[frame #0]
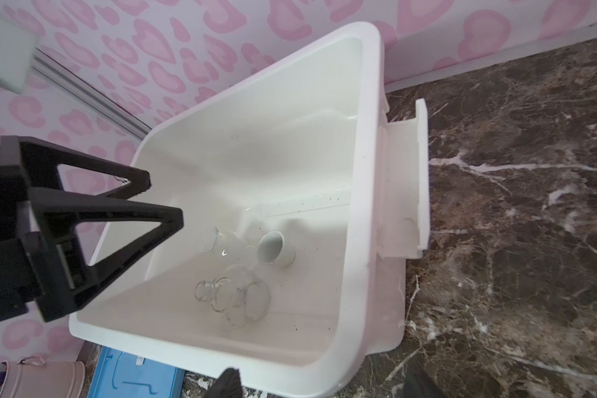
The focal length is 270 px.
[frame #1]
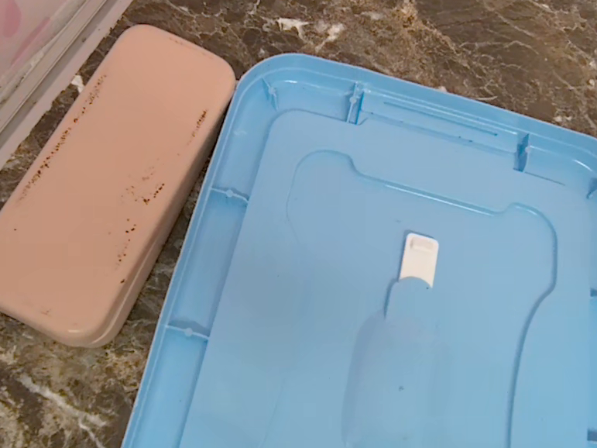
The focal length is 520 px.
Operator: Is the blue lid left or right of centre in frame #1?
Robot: right
